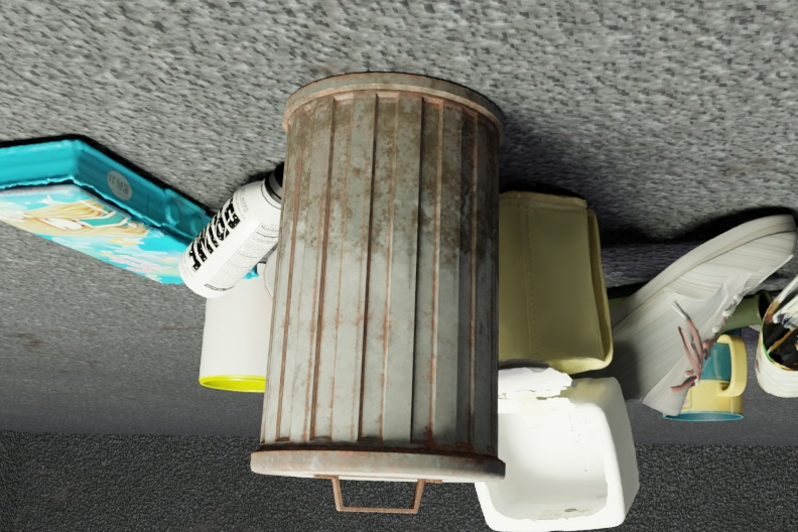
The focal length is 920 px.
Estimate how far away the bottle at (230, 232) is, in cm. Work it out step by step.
Opposite edges: (282, 166), (184, 282)
Physical size ~ 10.0 cm
Size in the image = sqrt((282 - 184)**2 + (282 - 166)**2) = 152 px
Depth = focal length * physical size / size in the image = 920 * 10.0 / 152 = 60.5 cm
